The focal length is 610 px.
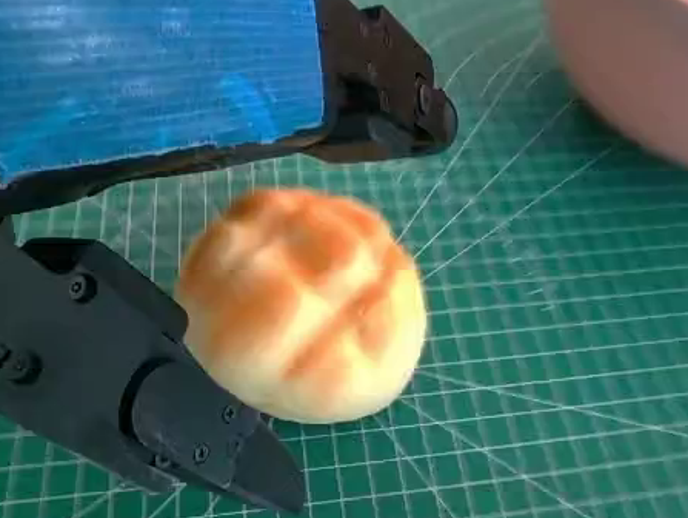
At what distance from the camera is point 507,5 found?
1.026 ft

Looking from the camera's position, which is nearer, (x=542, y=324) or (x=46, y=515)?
(x=46, y=515)

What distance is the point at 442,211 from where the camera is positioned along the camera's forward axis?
0.24 m

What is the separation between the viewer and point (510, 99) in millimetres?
275

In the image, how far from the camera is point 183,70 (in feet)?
0.22

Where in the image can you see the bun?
[305, 301]

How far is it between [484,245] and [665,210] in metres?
0.08

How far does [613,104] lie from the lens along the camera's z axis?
231mm

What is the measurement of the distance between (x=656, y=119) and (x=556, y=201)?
0.05 meters

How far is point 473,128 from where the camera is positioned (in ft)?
0.86

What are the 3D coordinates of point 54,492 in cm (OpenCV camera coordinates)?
(-8.2, 6.6, 17.2)

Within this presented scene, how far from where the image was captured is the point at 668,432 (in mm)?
200

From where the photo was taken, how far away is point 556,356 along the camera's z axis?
210mm

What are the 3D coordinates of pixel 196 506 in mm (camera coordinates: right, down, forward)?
(-42, 70, 174)

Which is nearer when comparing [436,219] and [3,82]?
[3,82]

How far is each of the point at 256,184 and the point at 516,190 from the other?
0.10 metres

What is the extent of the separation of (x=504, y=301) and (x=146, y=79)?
0.584 feet

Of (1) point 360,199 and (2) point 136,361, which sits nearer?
(2) point 136,361
